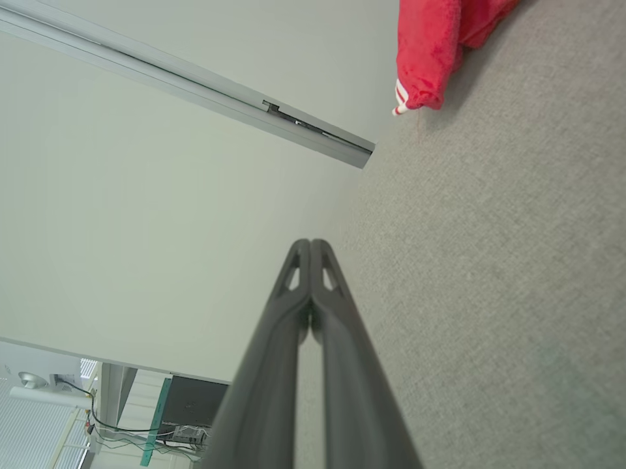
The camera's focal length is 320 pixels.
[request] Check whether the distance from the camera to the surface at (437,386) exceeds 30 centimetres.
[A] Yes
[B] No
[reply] [B]
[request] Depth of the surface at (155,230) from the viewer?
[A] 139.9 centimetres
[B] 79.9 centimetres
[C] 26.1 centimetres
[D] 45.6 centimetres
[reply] [B]
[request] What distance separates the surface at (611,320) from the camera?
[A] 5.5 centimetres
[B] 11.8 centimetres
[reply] [B]
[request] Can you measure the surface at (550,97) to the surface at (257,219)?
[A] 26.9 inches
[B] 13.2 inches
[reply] [A]
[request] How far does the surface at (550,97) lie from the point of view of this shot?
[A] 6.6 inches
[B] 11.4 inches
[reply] [A]
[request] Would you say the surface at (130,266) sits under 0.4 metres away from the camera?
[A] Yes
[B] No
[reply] [B]
